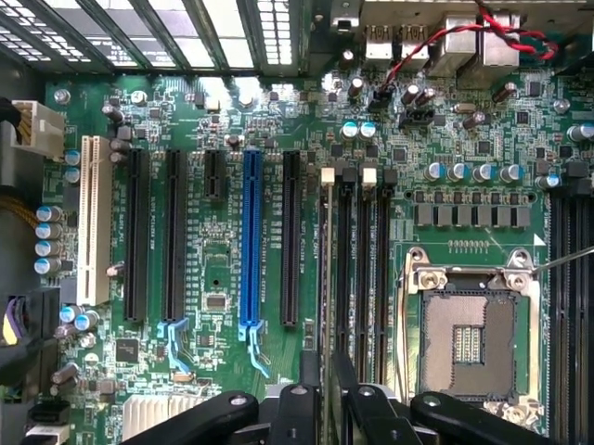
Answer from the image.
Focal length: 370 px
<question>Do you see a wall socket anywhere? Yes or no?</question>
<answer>no</answer>
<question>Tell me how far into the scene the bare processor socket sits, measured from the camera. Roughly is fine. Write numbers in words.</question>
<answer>twenty centimetres</answer>
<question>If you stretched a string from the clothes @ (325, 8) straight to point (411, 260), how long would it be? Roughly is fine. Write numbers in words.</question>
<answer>not in the image</answer>
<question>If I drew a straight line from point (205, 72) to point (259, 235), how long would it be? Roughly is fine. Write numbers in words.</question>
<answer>nine centimetres</answer>
